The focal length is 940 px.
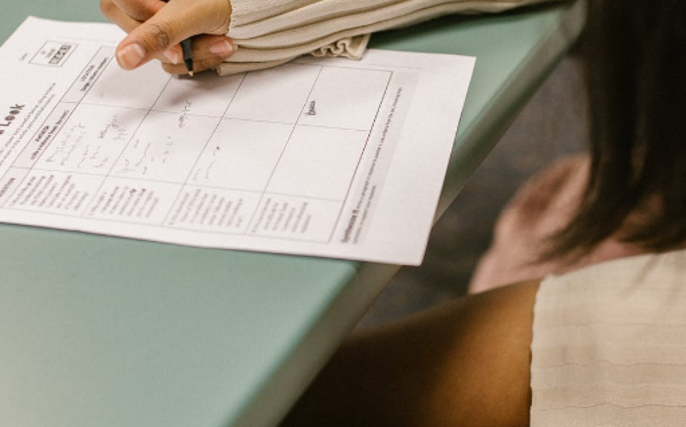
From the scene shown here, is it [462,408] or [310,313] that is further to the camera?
[462,408]

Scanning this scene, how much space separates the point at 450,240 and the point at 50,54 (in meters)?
0.90

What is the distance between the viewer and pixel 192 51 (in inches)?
22.4

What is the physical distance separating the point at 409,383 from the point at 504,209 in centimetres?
82

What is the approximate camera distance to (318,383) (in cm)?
69

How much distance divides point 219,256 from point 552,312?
29cm

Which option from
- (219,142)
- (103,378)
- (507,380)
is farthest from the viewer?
(507,380)

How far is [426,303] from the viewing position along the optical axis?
134cm

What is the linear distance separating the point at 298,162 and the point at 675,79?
206 millimetres

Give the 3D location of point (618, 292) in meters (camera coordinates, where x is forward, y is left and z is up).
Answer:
(0.65, -0.19, -0.05)

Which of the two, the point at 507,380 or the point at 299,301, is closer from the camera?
the point at 299,301

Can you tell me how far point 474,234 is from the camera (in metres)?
1.43

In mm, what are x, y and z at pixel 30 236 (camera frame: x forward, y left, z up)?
(473, 156, -11)

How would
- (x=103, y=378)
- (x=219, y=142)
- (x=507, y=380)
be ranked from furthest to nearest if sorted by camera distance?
(x=507, y=380) → (x=219, y=142) → (x=103, y=378)

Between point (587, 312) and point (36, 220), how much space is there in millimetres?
365

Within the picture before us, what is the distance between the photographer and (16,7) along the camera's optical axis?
648 millimetres

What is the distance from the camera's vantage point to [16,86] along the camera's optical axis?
574 mm

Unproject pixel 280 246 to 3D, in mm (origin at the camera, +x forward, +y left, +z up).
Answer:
(455, 30, -16)

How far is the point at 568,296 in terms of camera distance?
65cm

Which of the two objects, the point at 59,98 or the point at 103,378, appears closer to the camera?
the point at 103,378

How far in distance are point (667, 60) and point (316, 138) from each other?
0.68 feet

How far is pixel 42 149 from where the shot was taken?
53 centimetres

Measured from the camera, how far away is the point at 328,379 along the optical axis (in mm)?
685
